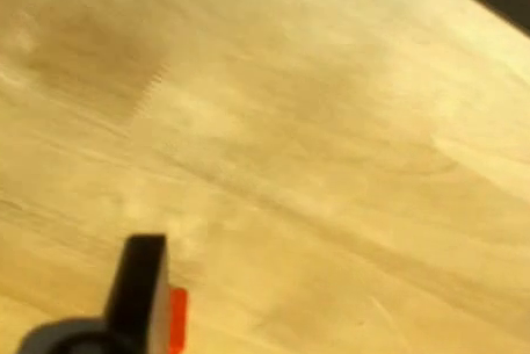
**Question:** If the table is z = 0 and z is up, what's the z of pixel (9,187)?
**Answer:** Its height is 0.0 inches.

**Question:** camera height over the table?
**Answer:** It's 15.3 inches up.

